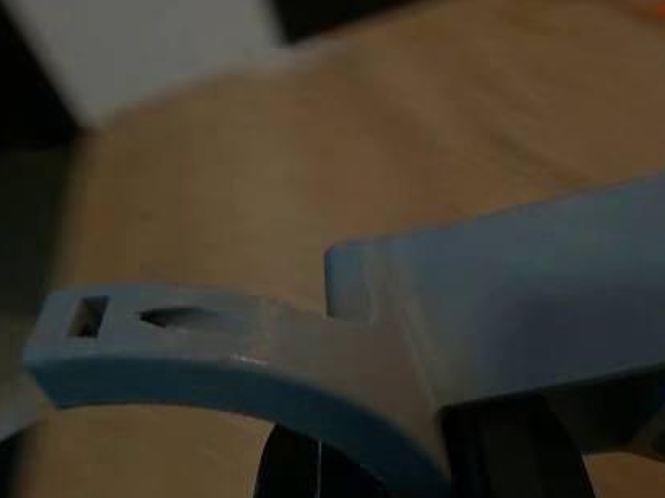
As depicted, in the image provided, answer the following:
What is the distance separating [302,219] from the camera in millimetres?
318

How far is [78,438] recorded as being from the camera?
0.805 ft

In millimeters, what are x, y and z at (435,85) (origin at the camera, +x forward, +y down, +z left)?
(385, -96, -61)

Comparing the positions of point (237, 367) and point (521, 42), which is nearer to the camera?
point (237, 367)

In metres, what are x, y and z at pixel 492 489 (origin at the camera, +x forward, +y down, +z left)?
(0.068, 0.024, -0.016)

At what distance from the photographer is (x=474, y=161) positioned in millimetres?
318

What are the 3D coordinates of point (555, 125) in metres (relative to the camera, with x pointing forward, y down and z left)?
(0.325, -0.061, -0.111)

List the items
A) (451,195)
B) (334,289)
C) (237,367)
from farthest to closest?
1. (451,195)
2. (334,289)
3. (237,367)

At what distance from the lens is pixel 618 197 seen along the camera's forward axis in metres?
0.101

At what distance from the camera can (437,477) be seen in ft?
0.229

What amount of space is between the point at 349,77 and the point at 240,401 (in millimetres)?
378

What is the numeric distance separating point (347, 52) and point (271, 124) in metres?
0.089

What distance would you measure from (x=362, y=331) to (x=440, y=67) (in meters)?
0.355

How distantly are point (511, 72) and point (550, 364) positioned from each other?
1.088 ft

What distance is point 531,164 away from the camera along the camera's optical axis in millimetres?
306

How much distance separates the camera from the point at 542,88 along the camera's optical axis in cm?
35.3

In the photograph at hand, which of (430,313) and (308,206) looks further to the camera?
(308,206)

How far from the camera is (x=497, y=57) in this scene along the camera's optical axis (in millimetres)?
392

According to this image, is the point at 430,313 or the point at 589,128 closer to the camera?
the point at 430,313

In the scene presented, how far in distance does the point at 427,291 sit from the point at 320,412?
0.099ft

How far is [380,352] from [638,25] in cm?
38.5

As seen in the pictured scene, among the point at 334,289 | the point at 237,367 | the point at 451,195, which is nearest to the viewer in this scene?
the point at 237,367

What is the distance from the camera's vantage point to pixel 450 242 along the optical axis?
0.326 ft
